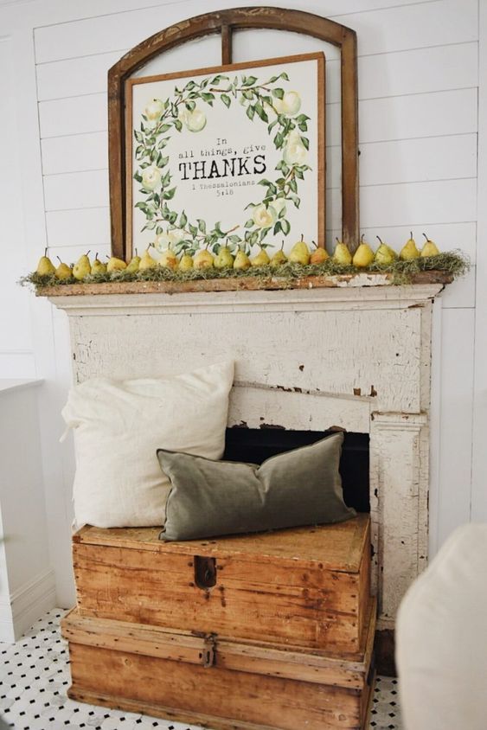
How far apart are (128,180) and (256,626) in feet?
5.33

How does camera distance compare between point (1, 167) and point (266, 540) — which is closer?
point (266, 540)

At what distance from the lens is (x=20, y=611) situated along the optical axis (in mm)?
2314

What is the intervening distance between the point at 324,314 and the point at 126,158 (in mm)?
969

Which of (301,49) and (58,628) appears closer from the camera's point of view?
(301,49)

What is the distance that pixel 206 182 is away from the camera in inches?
81.9

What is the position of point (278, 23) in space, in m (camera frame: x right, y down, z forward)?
(0.12, -1.18, 1.96)

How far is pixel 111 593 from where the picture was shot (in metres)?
1.83

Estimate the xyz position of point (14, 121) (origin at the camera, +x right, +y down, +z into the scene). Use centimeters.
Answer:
(-95, -101, 237)

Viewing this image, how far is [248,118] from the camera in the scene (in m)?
2.01

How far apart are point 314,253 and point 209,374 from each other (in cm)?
55

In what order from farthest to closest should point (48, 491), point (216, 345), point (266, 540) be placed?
point (48, 491) > point (216, 345) > point (266, 540)

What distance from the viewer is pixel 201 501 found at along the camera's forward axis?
5.66ft

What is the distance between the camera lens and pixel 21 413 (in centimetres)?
236

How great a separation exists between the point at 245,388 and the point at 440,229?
87cm

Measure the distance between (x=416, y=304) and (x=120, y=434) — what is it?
41.4 inches

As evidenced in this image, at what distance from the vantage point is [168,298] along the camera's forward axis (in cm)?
205

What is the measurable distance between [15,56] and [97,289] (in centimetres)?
108

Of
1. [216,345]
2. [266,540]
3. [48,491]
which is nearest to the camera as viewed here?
[266,540]

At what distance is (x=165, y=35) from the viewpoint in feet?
6.83

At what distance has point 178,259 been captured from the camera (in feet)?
6.90

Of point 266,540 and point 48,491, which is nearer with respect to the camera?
point 266,540

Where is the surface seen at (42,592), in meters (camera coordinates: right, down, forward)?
(-0.87, 0.98, 2.46)
